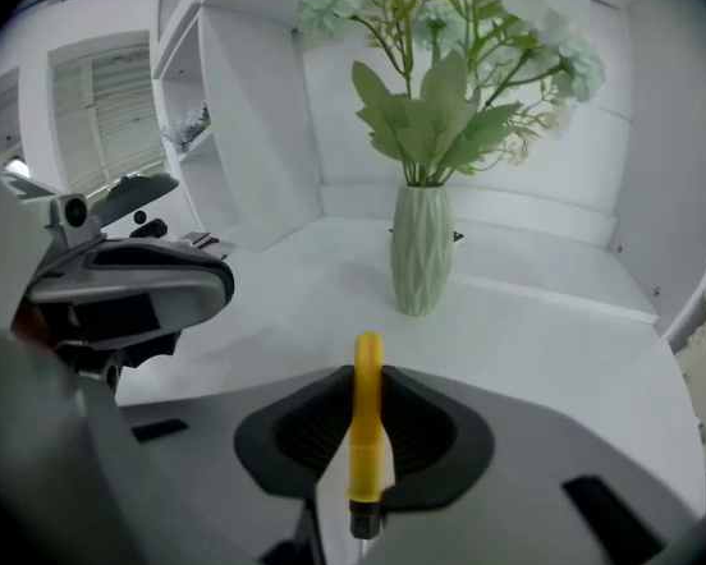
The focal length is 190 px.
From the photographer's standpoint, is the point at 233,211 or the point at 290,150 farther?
the point at 233,211

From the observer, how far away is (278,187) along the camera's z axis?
37.4 cm

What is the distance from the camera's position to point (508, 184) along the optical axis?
0.881ft

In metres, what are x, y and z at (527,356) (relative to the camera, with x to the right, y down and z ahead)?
(0.155, 0.069, 0.130)

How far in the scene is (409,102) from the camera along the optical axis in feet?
0.247

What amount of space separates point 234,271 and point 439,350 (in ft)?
1.163

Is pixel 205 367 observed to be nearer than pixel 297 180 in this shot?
Yes

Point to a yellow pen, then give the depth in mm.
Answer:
(365, 426), 96 mm

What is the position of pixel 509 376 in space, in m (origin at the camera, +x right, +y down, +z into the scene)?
(0.128, 0.080, 0.123)

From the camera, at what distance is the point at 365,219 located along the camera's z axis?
442 mm

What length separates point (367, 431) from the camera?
95 millimetres

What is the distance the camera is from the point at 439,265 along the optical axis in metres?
0.143

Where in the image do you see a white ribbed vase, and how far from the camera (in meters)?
[422,252], 0.137 meters

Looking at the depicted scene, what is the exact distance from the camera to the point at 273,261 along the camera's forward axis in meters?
0.340

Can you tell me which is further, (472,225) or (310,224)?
(310,224)

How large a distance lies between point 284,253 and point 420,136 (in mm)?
320

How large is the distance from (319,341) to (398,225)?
0.132 m

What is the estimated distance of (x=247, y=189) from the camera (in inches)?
12.49

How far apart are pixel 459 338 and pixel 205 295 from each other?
0.194 meters
